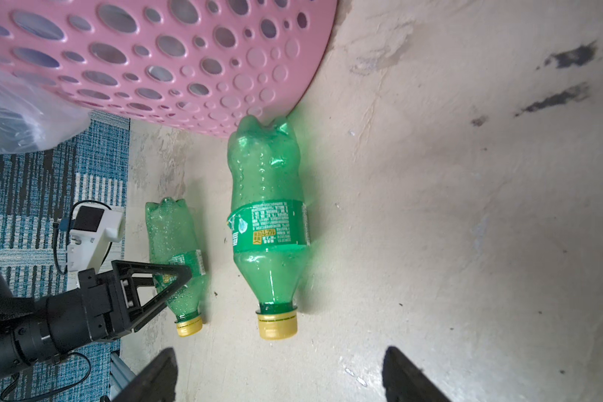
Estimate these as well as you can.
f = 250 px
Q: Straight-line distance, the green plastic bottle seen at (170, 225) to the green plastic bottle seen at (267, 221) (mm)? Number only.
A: 193
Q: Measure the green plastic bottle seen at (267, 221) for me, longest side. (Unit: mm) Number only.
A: 153
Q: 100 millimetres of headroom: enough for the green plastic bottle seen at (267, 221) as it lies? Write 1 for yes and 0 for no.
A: 1
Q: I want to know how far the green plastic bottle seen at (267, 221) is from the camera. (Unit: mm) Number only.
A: 177
